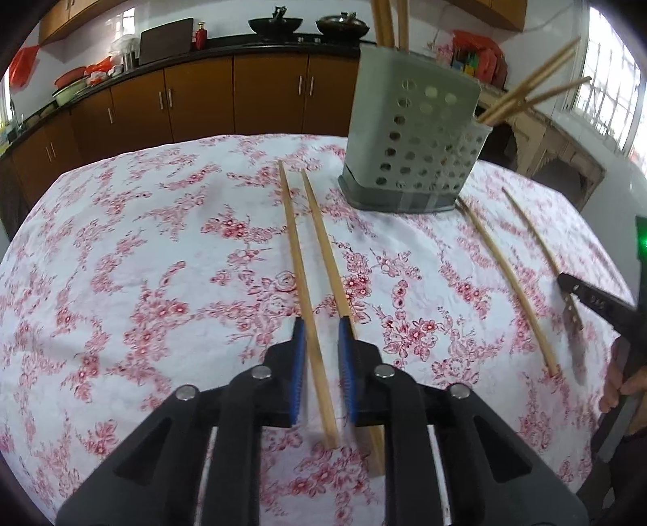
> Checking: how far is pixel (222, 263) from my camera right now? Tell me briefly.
Looks like 16.6 centimeters.
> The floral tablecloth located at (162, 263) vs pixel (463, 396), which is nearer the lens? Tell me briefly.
Pixel (463, 396), by the look of it.
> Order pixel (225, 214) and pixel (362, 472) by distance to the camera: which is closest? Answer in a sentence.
Pixel (362, 472) is nearer the lens.
